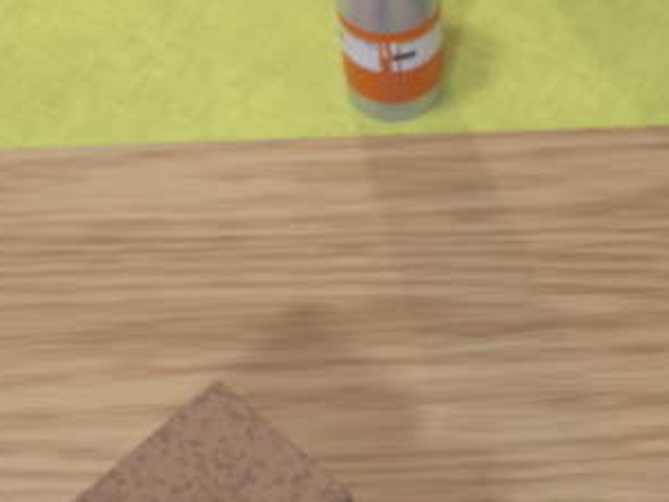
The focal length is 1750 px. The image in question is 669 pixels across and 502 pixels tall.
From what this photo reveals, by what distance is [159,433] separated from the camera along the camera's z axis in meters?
0.67

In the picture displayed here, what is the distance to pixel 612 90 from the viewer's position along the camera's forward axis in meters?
0.87

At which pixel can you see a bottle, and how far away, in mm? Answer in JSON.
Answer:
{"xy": [389, 16], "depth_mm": 804}

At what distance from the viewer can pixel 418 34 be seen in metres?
0.82

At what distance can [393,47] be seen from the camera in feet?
2.69

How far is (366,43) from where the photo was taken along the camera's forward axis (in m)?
0.82

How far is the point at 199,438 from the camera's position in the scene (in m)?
0.66
